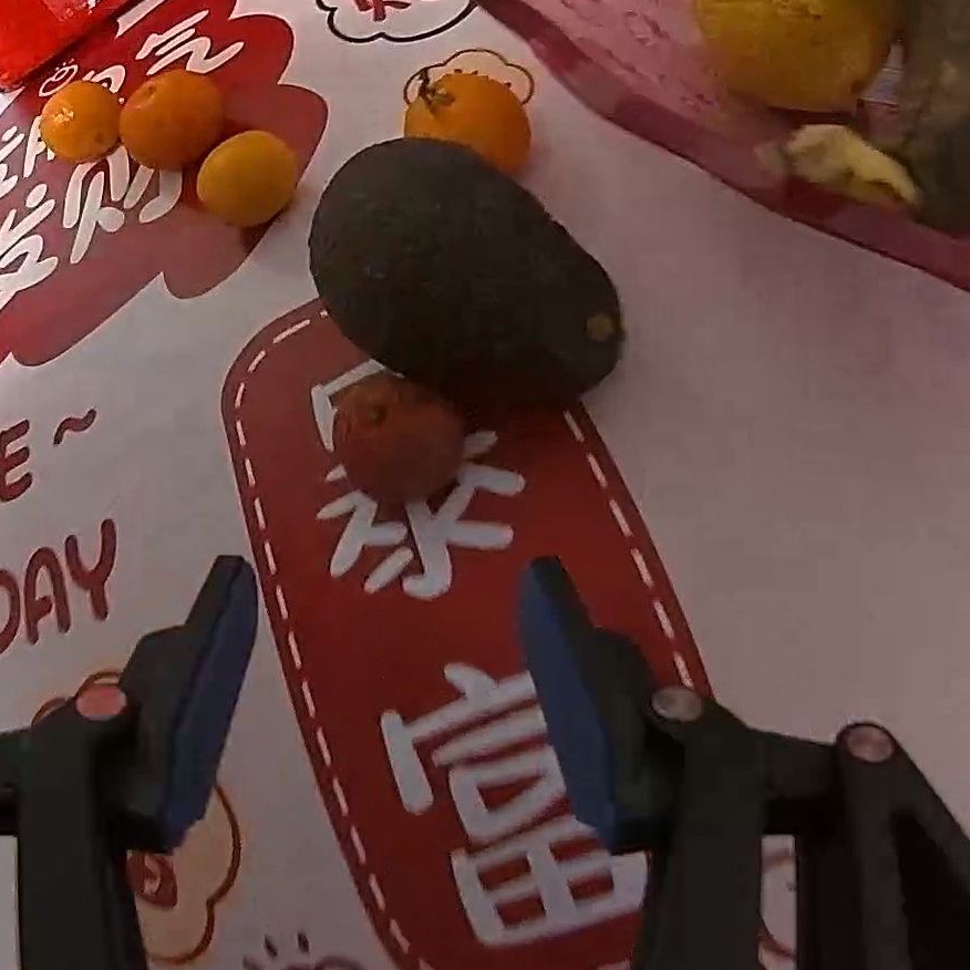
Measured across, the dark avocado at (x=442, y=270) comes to 52 mm.
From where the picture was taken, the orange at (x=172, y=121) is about 246 mm away.
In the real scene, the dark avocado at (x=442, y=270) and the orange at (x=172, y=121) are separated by 164 mm, point to point.
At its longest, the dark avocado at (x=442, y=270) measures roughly 79 mm.
